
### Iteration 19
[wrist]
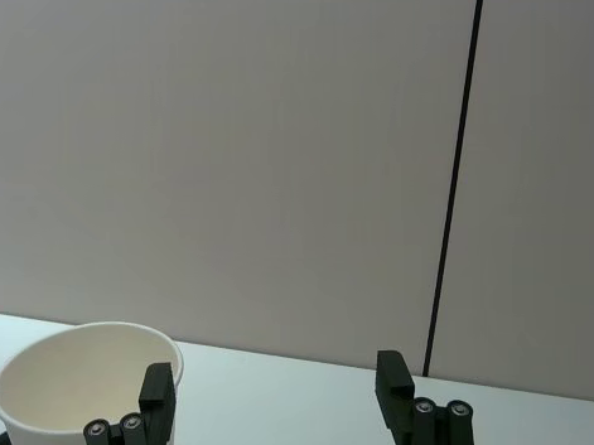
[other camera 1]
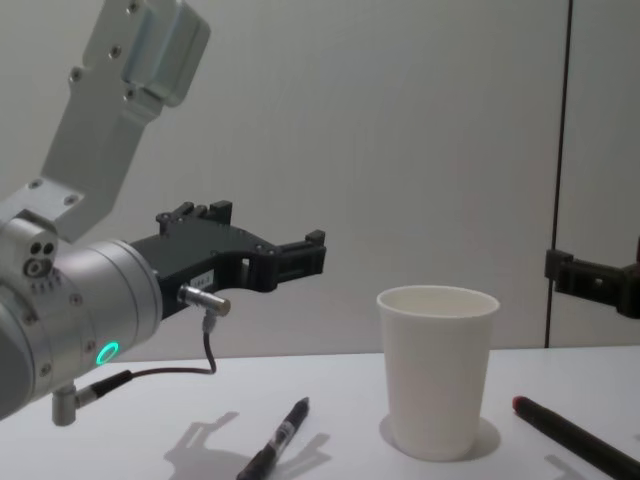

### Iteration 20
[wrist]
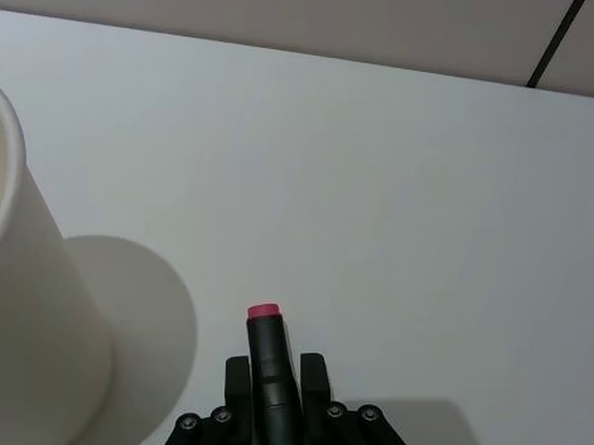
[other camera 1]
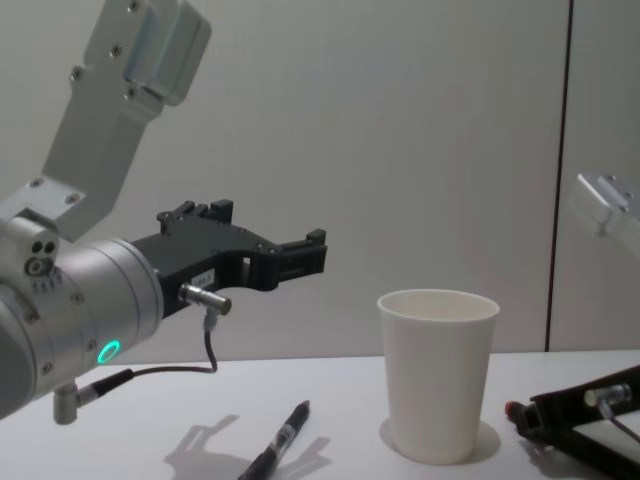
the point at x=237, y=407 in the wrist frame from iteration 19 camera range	38.3 centimetres
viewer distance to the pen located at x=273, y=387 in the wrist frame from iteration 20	14.9 centimetres
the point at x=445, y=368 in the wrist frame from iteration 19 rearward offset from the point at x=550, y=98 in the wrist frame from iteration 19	8.7 centimetres
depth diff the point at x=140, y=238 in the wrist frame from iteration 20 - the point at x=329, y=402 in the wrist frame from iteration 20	6.2 centimetres
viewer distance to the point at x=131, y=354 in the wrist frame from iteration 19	27.5 centimetres
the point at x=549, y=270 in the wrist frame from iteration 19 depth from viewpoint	37.3 centimetres
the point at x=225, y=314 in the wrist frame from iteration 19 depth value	44.5 centimetres
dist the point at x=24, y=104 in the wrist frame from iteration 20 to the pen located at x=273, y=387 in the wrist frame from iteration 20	19.0 centimetres
